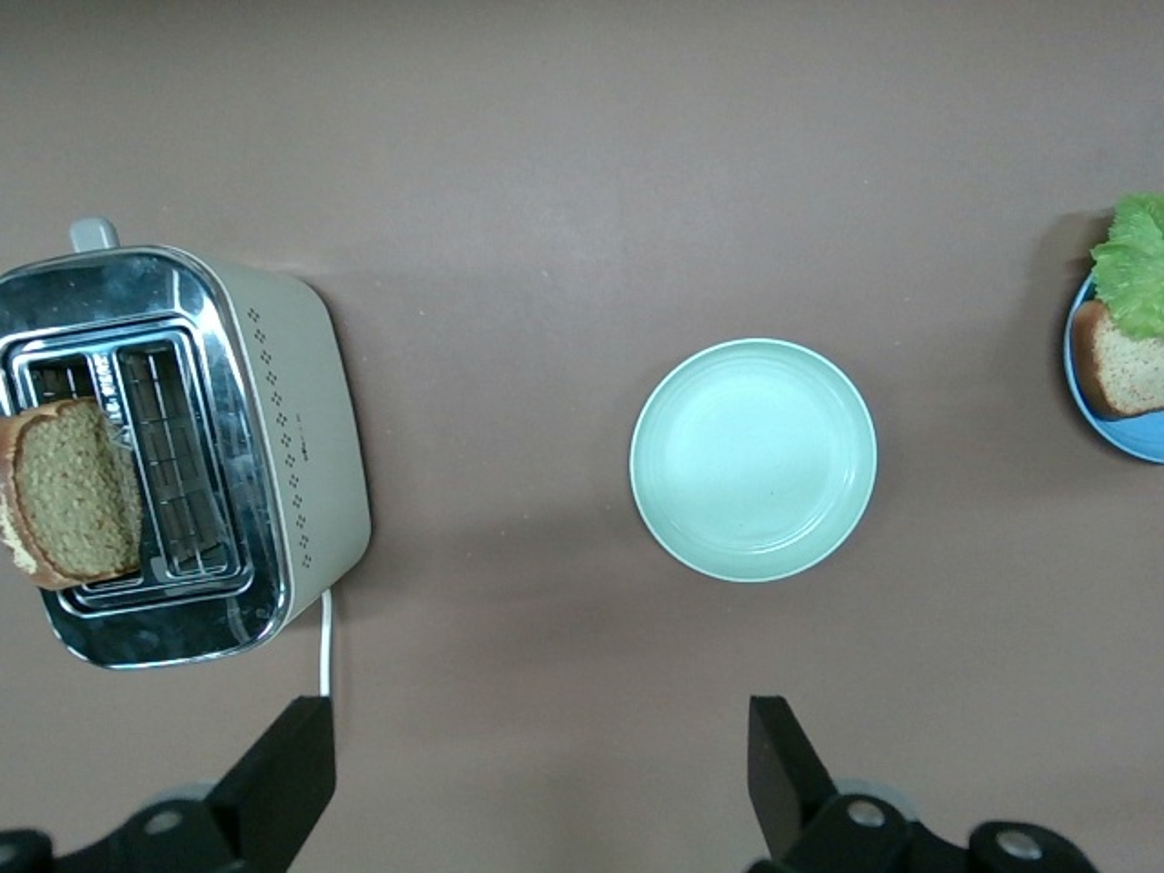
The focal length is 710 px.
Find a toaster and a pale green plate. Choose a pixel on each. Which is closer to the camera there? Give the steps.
Toaster: pixel (273, 473), depth ≈ 42.1 cm
Pale green plate: pixel (753, 457), depth ≈ 58.5 cm
Compare the depths: 42.1 < 58.5
Answer: toaster
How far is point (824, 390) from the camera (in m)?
0.57
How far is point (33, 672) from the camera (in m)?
0.62
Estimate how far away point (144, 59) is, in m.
0.55
